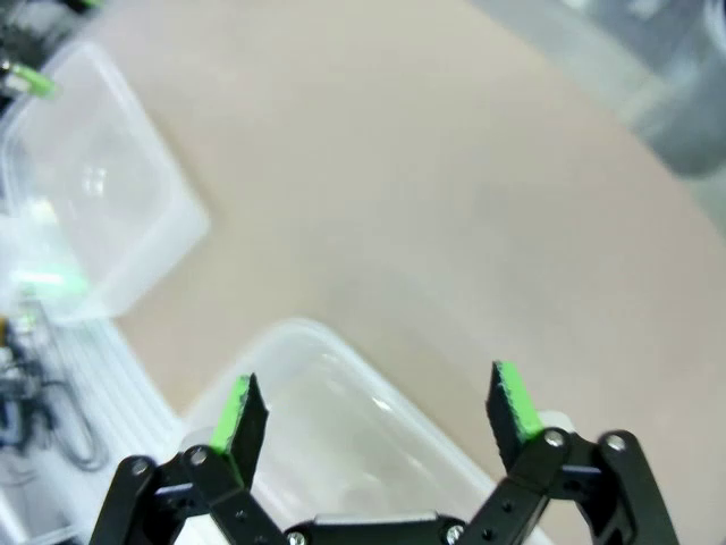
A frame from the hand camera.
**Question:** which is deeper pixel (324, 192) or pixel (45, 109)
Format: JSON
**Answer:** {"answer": "pixel (45, 109)"}

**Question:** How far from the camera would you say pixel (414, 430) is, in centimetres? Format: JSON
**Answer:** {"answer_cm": 37.2}

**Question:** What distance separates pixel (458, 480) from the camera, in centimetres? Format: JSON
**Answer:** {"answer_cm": 35.8}

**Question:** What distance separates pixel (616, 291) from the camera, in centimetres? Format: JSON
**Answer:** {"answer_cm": 36.6}

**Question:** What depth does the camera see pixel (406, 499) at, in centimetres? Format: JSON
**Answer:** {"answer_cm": 36.1}

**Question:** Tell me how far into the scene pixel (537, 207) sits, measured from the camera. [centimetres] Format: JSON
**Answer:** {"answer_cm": 39.0}

